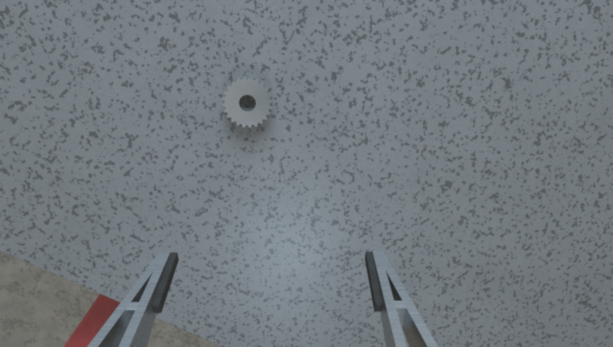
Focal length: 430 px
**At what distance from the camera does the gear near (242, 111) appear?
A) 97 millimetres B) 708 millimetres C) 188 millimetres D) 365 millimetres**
D)

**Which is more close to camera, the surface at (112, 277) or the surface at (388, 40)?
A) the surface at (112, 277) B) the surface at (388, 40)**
B)

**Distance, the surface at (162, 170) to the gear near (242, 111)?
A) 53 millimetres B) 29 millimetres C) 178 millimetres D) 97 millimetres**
D)

